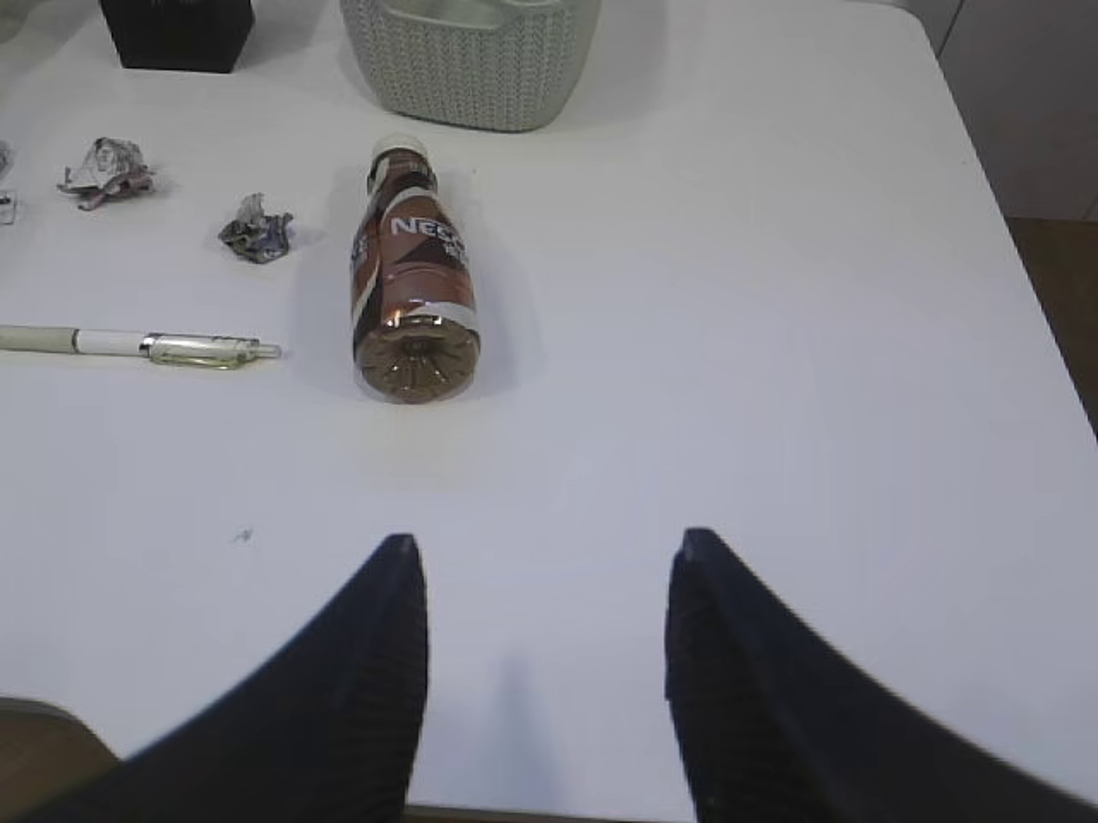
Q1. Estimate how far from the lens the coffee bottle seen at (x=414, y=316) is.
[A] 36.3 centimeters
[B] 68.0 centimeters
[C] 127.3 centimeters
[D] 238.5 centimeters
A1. [A]

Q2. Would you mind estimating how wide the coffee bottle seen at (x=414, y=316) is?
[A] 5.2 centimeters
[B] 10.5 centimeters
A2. [A]

